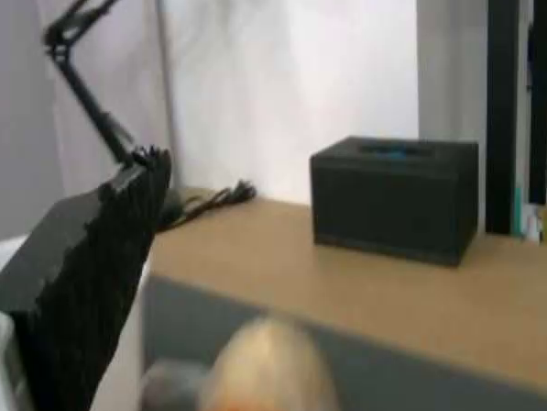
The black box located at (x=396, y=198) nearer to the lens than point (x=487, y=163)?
yes

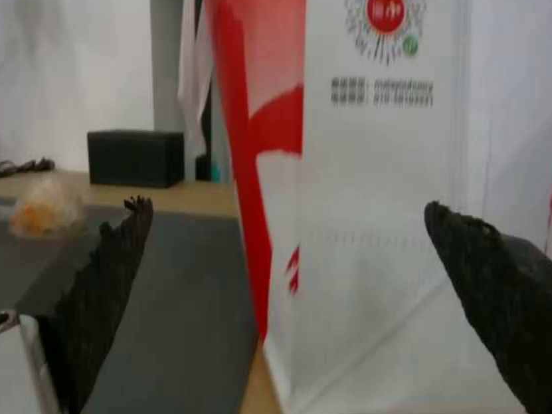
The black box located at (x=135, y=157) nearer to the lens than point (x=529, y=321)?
no

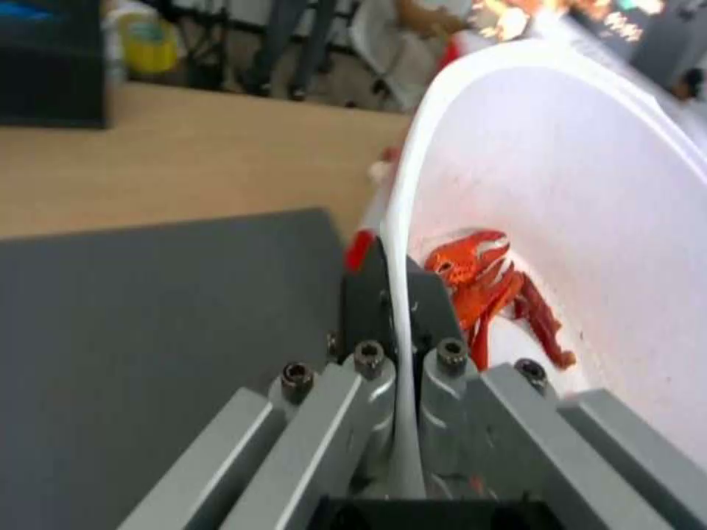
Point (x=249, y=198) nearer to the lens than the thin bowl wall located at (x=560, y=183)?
no

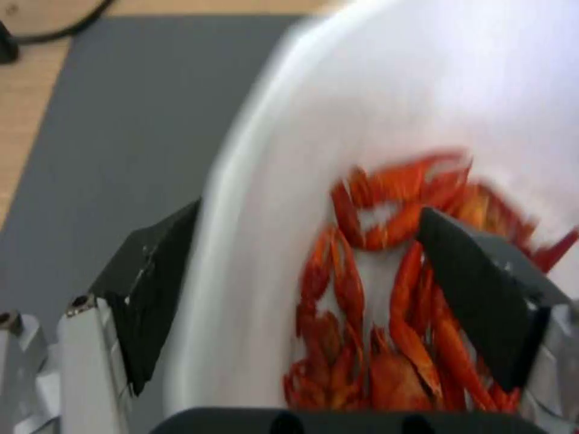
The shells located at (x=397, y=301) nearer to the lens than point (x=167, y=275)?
no

